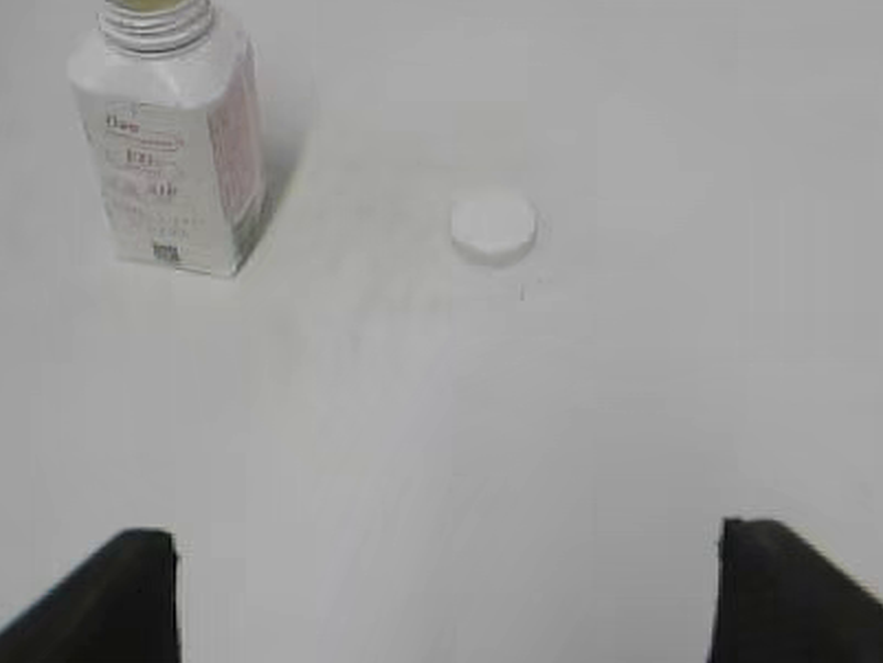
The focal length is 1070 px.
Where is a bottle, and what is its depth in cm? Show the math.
Location: (165, 75)
Opposite edges: (84, 125), (257, 110)
Apparent span = sqrt((257 - 84)^2 + (125 - 110)^2) = 174 px
Actual span: about 6.3 cm
Distance from the camera = focal length * actual span / apparent span = 1070 * 6.3 / 174 = 38.7 cm
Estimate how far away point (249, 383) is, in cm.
41.2
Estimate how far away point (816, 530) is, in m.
0.383
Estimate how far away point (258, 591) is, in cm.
36.2
